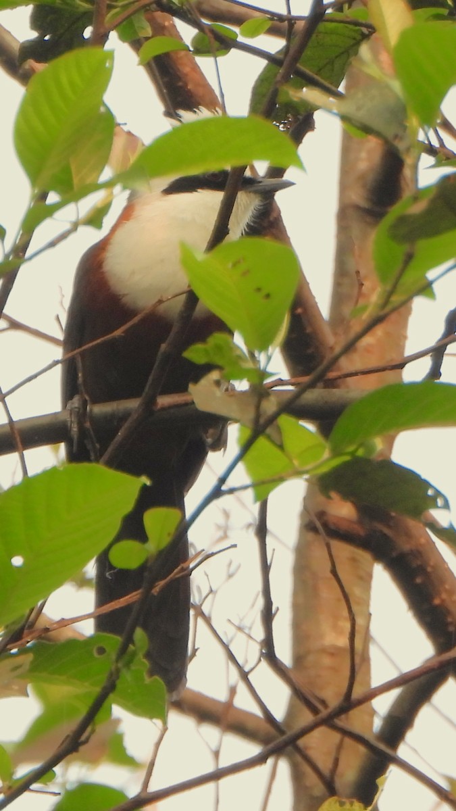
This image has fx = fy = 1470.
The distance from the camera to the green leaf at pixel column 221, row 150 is 72.0 centimeters.
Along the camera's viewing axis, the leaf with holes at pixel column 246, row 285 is 71.9 centimeters out.
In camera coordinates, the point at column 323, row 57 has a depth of 103.7 centimeters.
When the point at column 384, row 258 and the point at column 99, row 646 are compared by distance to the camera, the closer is the point at column 384, row 258.
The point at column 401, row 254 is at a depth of 71.3 centimeters.
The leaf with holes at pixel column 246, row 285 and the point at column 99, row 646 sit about 23.7 centimeters from each other.
